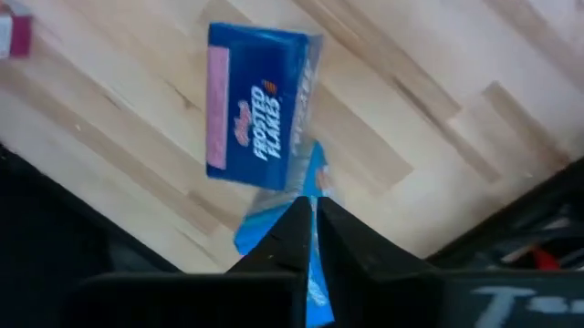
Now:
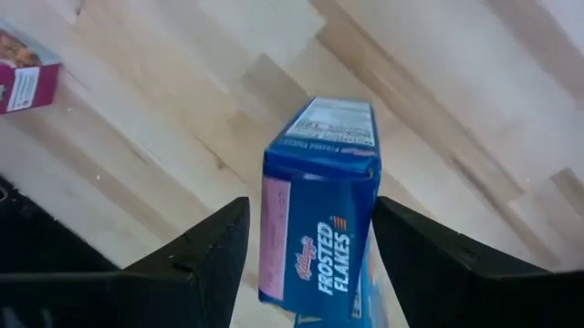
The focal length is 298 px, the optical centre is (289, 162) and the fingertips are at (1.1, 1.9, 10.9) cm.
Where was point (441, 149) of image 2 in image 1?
[383, 72]
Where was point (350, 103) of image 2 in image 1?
[296, 30]
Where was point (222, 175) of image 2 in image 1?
[190, 115]
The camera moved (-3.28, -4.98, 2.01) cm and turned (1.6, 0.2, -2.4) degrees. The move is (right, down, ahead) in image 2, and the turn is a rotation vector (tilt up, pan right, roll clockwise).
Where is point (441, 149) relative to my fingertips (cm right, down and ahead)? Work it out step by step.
Same point in image 1: (383, 72)
Lens distortion: small
With the camera's turn undone = (383, 72) rotated by (-1.6, -0.2, 2.4) degrees = (385, 85)
Shift in y = 85 − 149 = -64 px
Pixels from centre = 85 − 162 = -77 px
Depth = (focal length × move down − pixels from centre × move ahead) / shift = (298 × (-4.98) − (-77) × 2.01) / (-64) = (-1484.04 − (-154.77)) / (-64) = -1329.27 / (-64) = 20.8 cm
Right of the camera = (x − centre x) × depth / focal length = (441 − 289) × 20.8 / 298 = 10.6 cm
Down from the camera = (y − centre y) × depth / focal length = (149 − 162) × 20.8 / 298 = -0.9 cm
From the fingertips = (right, down, depth) − fingertips = (10.6, -0.9, 20.8) − (1.1, 1.9, 10.9) = (9.5, -2.8, 9.9) cm
If I closed now, would that point be between the fingertips? no
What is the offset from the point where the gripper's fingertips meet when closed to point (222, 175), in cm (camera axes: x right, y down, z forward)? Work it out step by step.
Same point in image 1: (190, 115)
Lens distortion: small
With the camera's turn undone = (190, 115) rotated by (-1.6, -0.2, 2.4) degrees = (191, 119)
Shift in y = 119 − 175 = -56 px
Pixels from centre = 119 − 162 = -43 px
Depth = (focal length × move down − pixels from centre × move ahead) / shift = (298 × (-4.98) − (-43) × 2.01) / (-56) = (-1484.04 − (-86.43)) / (-56) = -1397.61 / (-56) = 25.0 cm
Right of the camera = (x − centre x) × depth / focal length = (222 − 289) × 25.0 / 298 = -5.6 cm
Down from the camera = (y − centre y) × depth / focal length = (175 − 162) × 25.0 / 298 = 1.1 cm
From the fingertips = (right, down, depth) − fingertips = (-5.6, 1.1, 25.0) − (1.1, 1.9, 10.9) = (-6.7, -0.8, 14.1) cm
If I closed now, would that point be between the fingertips? no
